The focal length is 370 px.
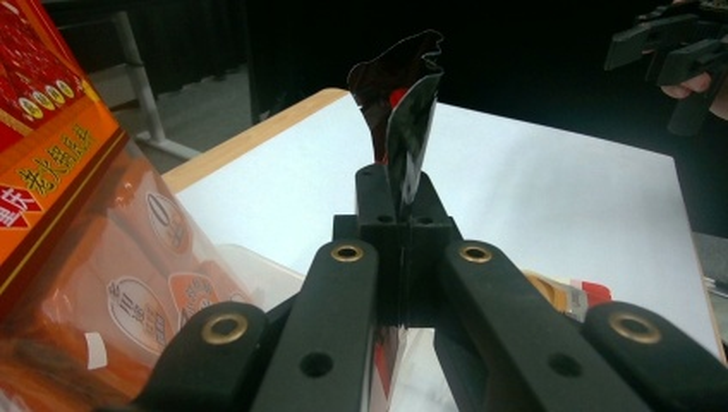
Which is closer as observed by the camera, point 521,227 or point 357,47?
point 521,227

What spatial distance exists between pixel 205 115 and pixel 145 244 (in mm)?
2134

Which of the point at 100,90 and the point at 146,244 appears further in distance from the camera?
the point at 100,90

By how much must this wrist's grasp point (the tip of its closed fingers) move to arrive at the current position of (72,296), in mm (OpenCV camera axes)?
(-92, 32, 3)

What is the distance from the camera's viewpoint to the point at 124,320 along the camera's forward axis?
0.126 m

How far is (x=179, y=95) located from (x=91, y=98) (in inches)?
95.27

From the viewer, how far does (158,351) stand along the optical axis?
0.133 m

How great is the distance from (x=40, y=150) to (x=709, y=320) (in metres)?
0.453

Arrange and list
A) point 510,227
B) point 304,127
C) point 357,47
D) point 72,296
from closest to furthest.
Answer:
point 72,296
point 510,227
point 304,127
point 357,47

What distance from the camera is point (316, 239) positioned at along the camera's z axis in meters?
0.364

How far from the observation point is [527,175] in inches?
18.69

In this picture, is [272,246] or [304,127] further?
[304,127]

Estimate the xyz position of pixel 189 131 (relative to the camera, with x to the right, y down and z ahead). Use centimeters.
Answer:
(-89.8, -38.7, 191.6)

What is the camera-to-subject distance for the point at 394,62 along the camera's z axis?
106 mm

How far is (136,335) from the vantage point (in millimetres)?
127

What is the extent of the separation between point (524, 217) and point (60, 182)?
39.4 cm

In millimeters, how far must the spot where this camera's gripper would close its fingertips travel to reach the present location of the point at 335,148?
414

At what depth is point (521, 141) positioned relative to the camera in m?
0.550

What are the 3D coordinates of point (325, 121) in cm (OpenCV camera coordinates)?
(-6.0, -13.3, 58.1)

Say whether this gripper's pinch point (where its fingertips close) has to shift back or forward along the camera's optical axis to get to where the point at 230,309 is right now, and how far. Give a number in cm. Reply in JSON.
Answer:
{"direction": "back", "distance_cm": 4.6}

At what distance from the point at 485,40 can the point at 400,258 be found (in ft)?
3.072

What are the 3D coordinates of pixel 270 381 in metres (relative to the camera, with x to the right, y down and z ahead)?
(-0.012, 0.023, 0.048)

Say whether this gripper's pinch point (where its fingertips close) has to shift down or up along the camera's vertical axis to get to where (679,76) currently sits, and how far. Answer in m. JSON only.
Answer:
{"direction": "up", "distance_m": 0.084}

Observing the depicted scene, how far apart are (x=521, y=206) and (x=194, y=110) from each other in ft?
6.971

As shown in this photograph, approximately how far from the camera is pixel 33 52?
16.5cm

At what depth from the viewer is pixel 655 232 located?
0.393 metres

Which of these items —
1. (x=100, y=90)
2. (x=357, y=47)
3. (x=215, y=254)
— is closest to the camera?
(x=215, y=254)
